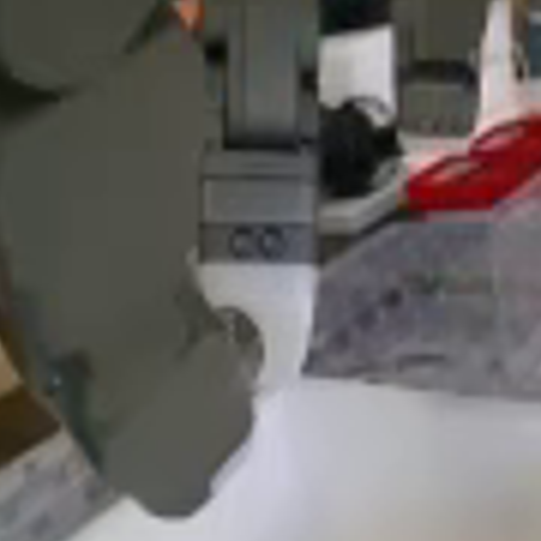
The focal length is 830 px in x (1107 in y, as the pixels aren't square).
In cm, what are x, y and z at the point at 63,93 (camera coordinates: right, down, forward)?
(-1.8, -1.2, 7.6)

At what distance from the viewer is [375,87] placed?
1.207m

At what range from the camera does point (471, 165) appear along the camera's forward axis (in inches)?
36.34

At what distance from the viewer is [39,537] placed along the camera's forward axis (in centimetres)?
33.9

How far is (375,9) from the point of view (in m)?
1.254

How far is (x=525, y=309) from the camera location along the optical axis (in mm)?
315

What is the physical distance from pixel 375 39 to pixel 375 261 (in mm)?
768

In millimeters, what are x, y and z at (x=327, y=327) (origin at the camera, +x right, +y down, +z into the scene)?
(32, 24, 452)

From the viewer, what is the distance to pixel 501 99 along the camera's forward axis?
1359 millimetres

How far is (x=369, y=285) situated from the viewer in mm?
469

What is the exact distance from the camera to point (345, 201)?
975 mm
